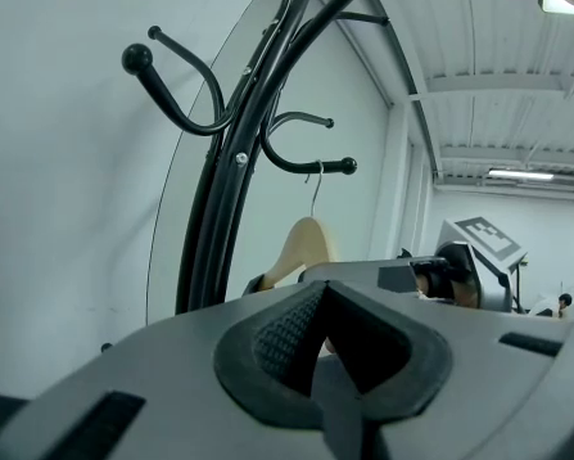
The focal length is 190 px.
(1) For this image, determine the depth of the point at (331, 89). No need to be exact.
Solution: Close to 36 inches.
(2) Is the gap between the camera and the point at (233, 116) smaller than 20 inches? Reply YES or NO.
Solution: YES
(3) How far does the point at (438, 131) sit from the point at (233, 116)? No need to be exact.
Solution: roughly 125 inches
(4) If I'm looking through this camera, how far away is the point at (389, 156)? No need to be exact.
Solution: It's roughly 61 inches from the lens.
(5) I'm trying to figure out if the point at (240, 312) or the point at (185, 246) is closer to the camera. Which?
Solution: The point at (240, 312) is the nearer one.
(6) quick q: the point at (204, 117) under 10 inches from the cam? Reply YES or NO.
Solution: NO
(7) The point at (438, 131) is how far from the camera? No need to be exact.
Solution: About 80 inches from the camera.
